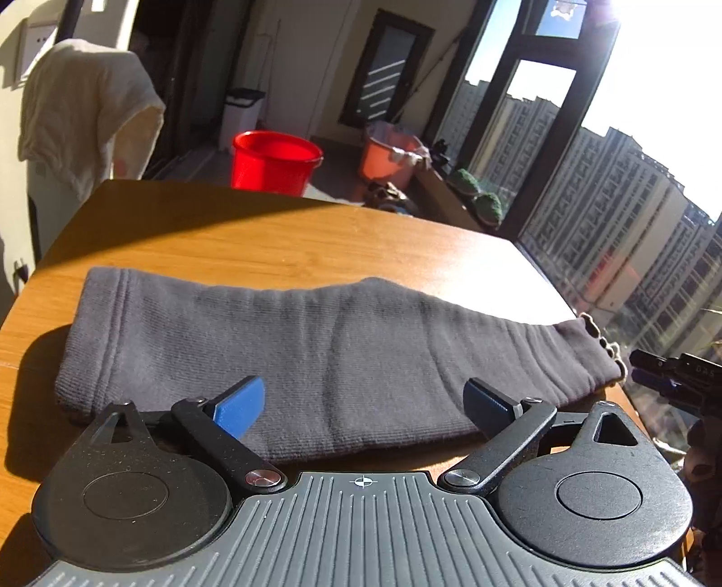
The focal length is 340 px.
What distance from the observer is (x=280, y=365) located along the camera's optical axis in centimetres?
19.6

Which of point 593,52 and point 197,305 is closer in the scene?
point 197,305

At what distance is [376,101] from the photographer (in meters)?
2.233

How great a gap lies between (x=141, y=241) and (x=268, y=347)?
160 mm

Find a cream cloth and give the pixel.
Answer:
(86, 113)

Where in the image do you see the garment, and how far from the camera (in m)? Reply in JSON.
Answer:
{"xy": [316, 352], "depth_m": 0.211}

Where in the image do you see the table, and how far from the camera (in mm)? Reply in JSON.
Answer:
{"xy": [280, 235], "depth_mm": 315}

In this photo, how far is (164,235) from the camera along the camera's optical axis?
0.260m

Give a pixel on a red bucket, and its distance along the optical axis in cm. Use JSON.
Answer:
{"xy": [275, 160], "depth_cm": 106.6}

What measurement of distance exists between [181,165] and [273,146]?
619 millimetres

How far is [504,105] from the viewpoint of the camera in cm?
157.6

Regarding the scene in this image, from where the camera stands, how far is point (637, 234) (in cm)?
88.3

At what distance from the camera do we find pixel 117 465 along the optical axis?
0.176 feet

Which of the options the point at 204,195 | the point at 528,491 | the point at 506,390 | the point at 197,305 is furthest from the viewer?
the point at 204,195

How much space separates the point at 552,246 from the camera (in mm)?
1238

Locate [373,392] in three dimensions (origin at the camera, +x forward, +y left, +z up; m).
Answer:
(0.204, -0.007, -0.059)

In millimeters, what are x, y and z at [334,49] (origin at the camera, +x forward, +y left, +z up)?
(1888, 194, 1739)

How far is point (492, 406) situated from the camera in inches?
4.31

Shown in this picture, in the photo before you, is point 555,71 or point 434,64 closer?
point 555,71

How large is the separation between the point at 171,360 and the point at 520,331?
29.5cm

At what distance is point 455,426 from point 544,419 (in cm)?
13.4
